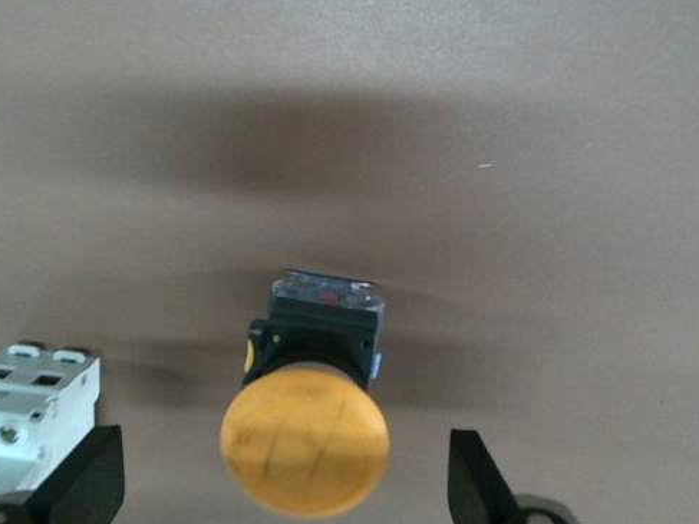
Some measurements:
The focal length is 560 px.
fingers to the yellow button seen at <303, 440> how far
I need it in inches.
approx 1.7 in
